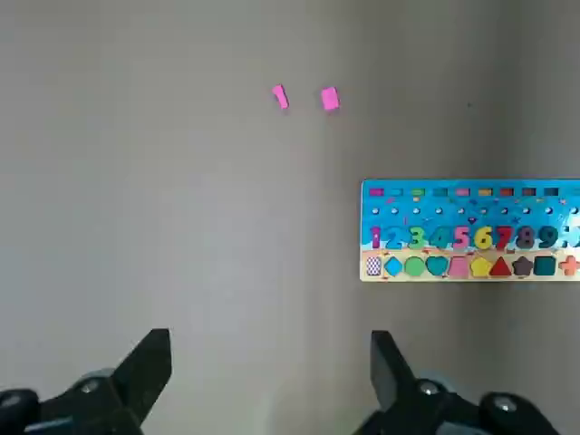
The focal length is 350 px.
**How long would a straight line from pixel [354, 388] to pixel [181, 339] be (m)? Format: JSON**
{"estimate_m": 0.333}

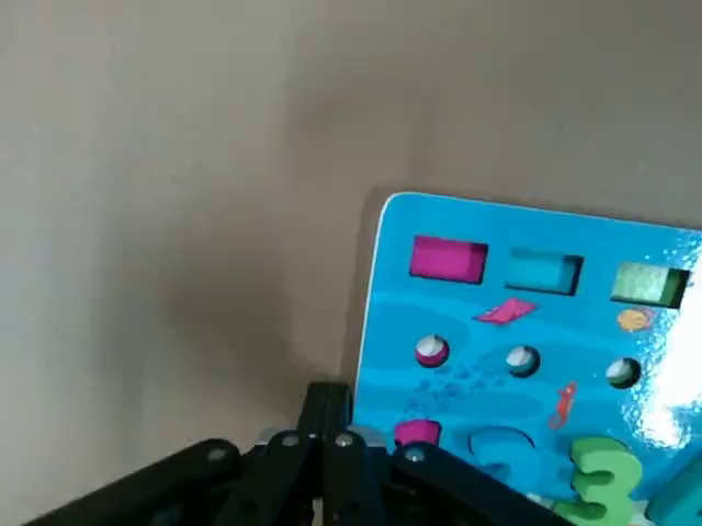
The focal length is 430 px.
**How long would a straight line from pixel [239, 35] to pixel [555, 274] be (m)? Format: JSON**
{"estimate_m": 0.128}

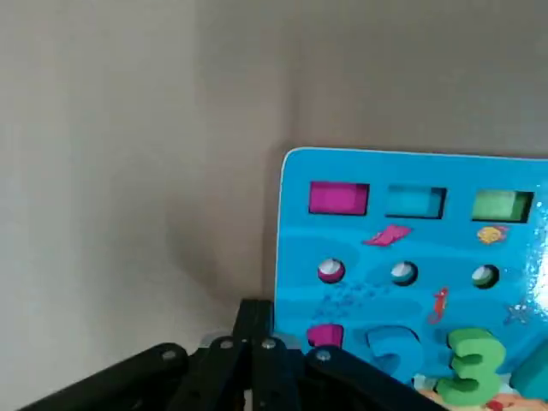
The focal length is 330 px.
**How long would a straight line from pixel [0, 113] to pixel [119, 156] be (m)? Format: JSON**
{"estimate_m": 0.049}

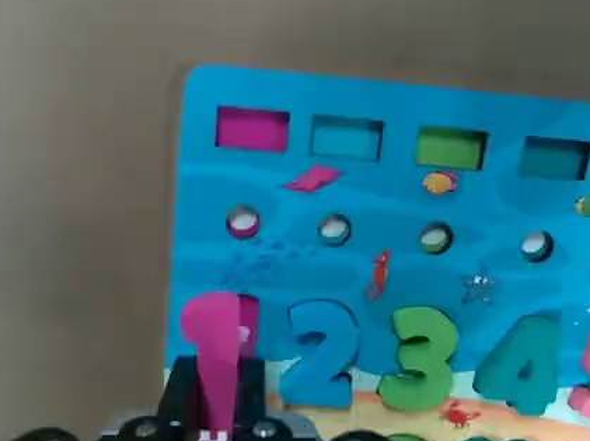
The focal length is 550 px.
**How long would a straight line from pixel [381, 310] to pixel [248, 3] be (m)? Format: JSON**
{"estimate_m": 0.117}

